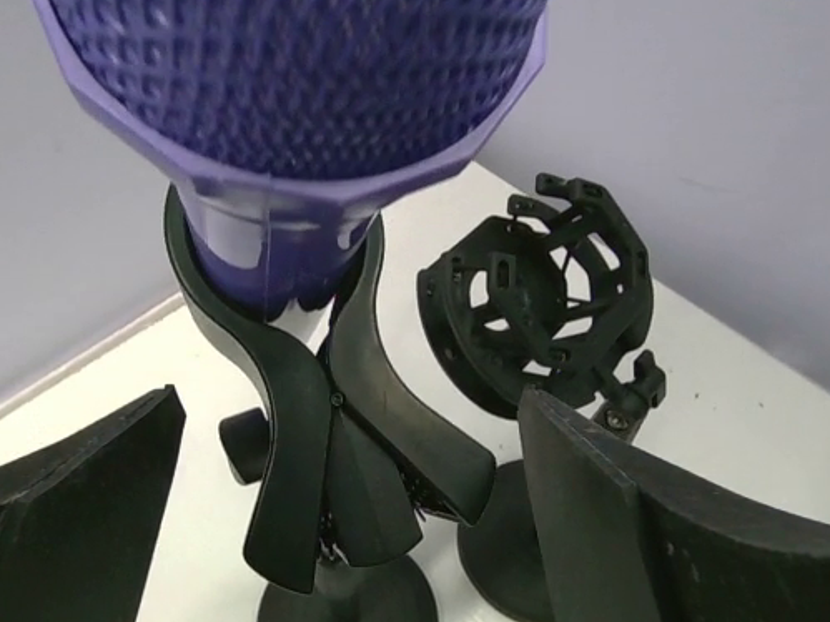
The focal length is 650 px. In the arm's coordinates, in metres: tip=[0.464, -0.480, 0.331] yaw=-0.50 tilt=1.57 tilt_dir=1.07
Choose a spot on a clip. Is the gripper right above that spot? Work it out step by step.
Clip: pixel (323, 418)
Spot straight below the gripper: (349, 407)
Gap right in the picture ~ -0.004 m
Gap up in the picture ~ -0.011 m
Picture right, in the arm's axes = (cos(yaw), sin(yaw)) = (cos(-0.50), sin(-0.50)) = (0.878, -0.479)
Picture up, in the arm's axes = (-sin(yaw), cos(yaw)) = (0.479, 0.878)
Move = gap right * picture right + gap up * picture up = -0.004 * (0.878, -0.479) + (-0.011) * (0.479, 0.878) = (-0.009, -0.008) m
New position = tip + move = (0.464, -0.480) + (-0.009, -0.008) = (0.455, -0.488) m
Length of the move = sqrt((-0.009)**2 + (-0.008)**2) = 0.012 m
Lined up (within 0.02 m)? 0.012 < 0.02, so yes
